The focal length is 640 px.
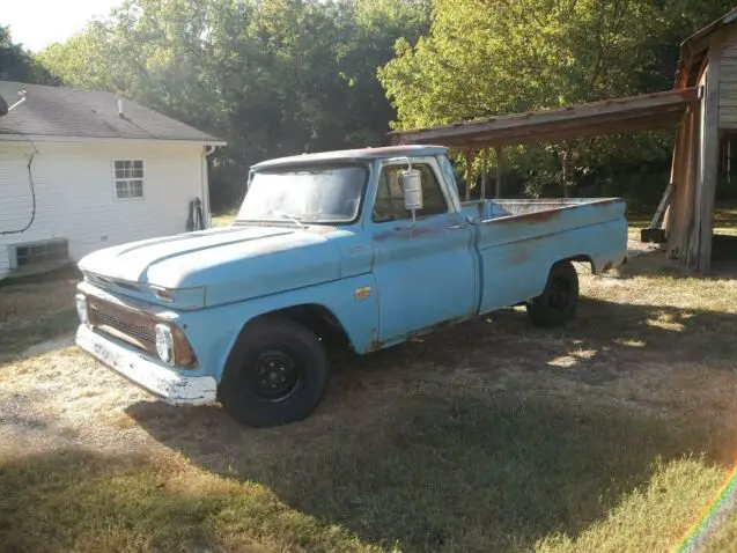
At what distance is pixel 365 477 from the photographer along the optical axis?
3.85m

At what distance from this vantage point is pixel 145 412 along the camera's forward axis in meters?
5.11

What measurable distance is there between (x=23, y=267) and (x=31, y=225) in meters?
0.95

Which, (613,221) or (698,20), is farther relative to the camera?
(698,20)

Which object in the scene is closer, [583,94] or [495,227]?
[495,227]

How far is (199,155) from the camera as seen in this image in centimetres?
1785

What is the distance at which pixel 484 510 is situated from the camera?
3462 mm

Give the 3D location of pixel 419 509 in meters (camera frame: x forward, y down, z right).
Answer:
(3.50, 1.28, 0.28)

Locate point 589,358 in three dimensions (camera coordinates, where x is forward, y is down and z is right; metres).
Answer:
(6.03, 0.77, 2.09)

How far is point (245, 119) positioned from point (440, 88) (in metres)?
17.4

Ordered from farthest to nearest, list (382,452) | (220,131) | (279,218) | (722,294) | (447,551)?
(220,131) > (722,294) > (279,218) > (382,452) > (447,551)

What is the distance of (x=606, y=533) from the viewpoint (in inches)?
126

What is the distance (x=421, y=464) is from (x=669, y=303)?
5500 millimetres

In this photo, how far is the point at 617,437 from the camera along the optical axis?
14.0 feet

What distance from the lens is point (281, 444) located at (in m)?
4.36

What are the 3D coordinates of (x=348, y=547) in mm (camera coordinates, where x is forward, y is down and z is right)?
(3221, 1368, -99)

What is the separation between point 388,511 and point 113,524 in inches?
58.3

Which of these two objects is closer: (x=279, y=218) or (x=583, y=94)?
(x=279, y=218)

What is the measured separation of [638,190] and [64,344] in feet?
81.9

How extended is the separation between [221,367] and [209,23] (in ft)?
116

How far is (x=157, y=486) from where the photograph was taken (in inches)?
153

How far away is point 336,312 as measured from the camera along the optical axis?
15.4 feet

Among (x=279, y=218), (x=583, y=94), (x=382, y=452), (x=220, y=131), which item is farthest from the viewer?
(x=220, y=131)
